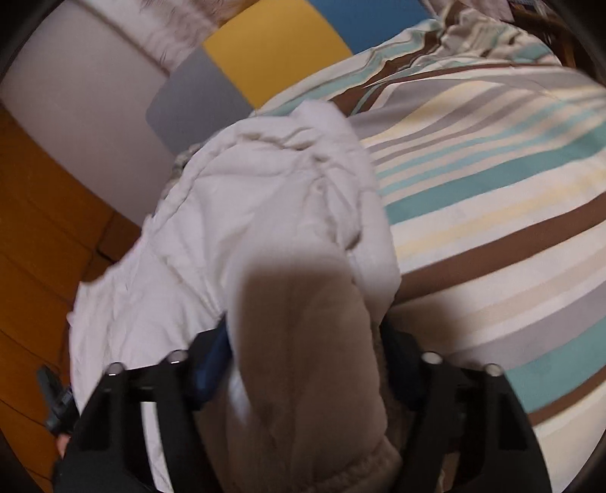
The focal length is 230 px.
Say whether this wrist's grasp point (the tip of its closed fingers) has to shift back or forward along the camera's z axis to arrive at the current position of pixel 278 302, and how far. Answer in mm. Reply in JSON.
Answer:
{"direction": "back", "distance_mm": 44}

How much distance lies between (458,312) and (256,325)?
9.4 centimetres

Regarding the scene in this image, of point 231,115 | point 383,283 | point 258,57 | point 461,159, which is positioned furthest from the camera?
point 231,115

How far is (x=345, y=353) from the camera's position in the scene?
7.2cm

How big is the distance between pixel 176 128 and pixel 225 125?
0.22 meters

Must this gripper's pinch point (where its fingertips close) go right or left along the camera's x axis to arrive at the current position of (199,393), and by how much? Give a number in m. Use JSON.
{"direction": "left", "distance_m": 0.035}

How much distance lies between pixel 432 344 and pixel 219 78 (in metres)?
0.90

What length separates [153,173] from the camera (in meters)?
1.20

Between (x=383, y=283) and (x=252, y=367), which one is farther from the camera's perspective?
(x=383, y=283)

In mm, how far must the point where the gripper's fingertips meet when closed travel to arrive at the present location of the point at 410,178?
123

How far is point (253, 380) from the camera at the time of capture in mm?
77

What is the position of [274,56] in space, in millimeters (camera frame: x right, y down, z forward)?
(-89, -647, 551)

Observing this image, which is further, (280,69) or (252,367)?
(280,69)

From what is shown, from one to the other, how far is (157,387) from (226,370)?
3.2 centimetres

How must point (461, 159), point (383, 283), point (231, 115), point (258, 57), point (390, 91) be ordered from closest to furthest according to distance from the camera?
point (383, 283) → point (461, 159) → point (390, 91) → point (258, 57) → point (231, 115)

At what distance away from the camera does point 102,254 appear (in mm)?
1157

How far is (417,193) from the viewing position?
0.469ft

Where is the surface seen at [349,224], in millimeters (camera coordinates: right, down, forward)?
(24, -15, 115)

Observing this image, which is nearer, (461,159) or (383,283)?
(383,283)

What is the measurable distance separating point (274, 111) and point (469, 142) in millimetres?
648

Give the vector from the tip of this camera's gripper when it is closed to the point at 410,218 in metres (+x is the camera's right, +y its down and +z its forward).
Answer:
(0.069, -0.060, 0.009)

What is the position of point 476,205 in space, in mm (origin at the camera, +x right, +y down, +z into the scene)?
(109, -31, 113)

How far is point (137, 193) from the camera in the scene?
129.8cm

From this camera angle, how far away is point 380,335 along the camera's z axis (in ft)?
0.31

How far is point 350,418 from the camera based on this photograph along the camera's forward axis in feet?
0.20

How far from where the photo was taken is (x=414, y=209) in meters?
0.14

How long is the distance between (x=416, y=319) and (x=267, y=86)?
808mm
